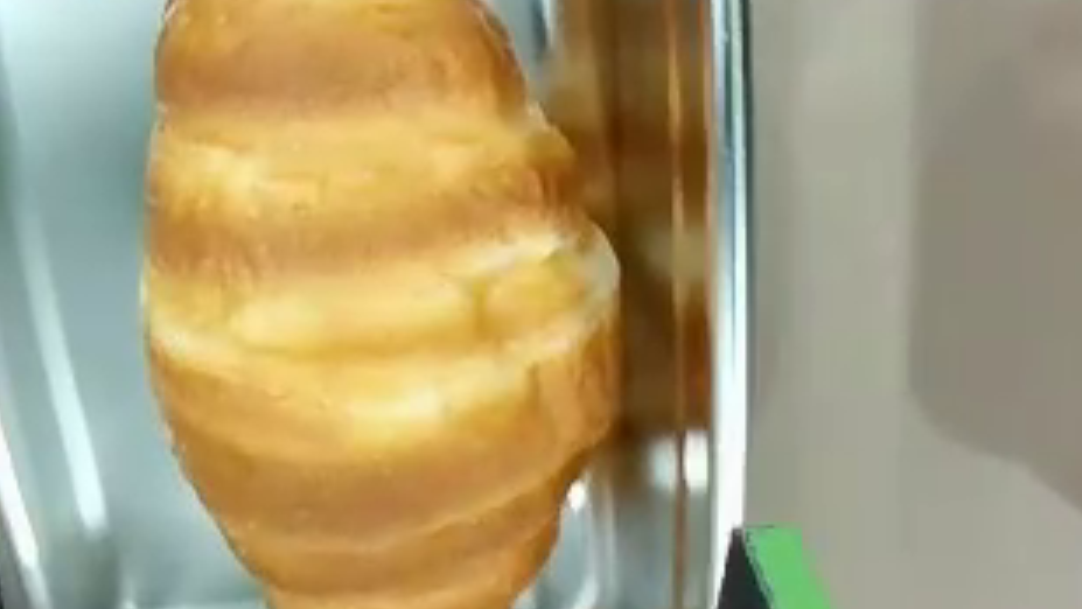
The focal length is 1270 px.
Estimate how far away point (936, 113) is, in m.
0.197
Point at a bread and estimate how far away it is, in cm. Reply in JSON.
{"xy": [379, 278], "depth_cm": 15.6}
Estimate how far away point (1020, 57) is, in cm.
19.4
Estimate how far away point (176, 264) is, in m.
0.161
